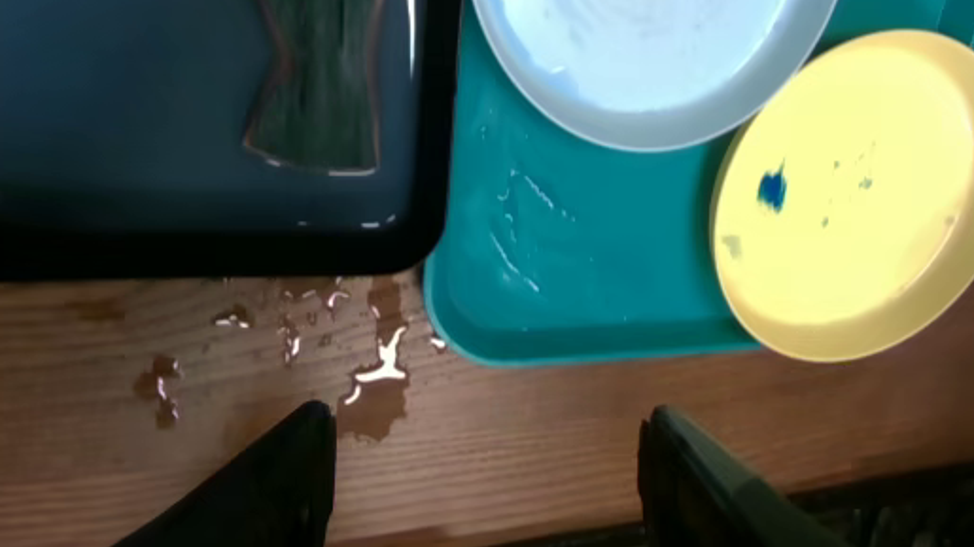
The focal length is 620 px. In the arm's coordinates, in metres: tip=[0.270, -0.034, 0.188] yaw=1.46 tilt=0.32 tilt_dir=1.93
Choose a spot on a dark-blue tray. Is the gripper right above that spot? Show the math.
Dark-blue tray: pixel (74, 84)
Where the gripper would land: (368, 174)
Gap right in the picture ≈ -0.107 m
Gap up in the picture ≈ 0.036 m
Picture right, in the arm's axes = (cos(yaw), sin(yaw)) = (cos(1.46), sin(1.46)) = (0.111, 0.994)
Picture up, in the arm's axes = (-sin(yaw), cos(yaw)) = (-0.994, 0.111)
Move = gap right · picture right + gap up · picture up = -0.107 · (0.111, 0.994) + 0.036 · (-0.994, 0.111) = (-0.048, -0.102) m
New position = tip + move = (0.270, -0.034) + (-0.048, -0.102) = (0.222, -0.136) m
Length of the move = √((-0.048)² + (-0.102)²) = 0.113 m
Lined up (within 0.02 m)? 0.113 ≥ 0.02, so no
